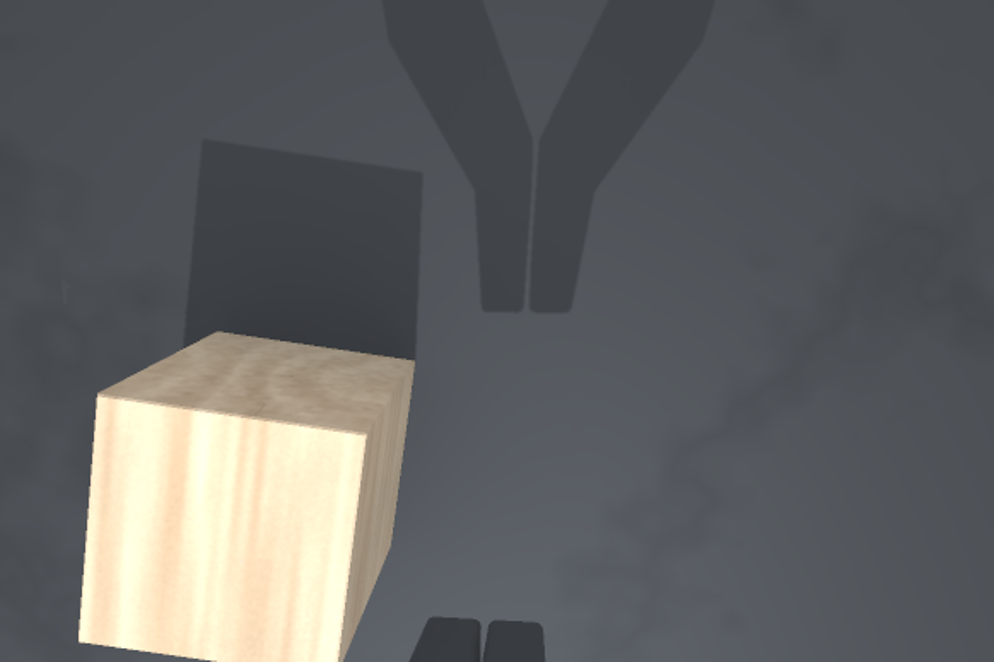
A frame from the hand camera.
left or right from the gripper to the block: left
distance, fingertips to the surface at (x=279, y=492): 3.8 cm
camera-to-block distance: 10.9 cm
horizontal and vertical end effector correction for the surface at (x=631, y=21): right by 2.3 cm, up by 9.4 cm
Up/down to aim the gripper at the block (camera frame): up
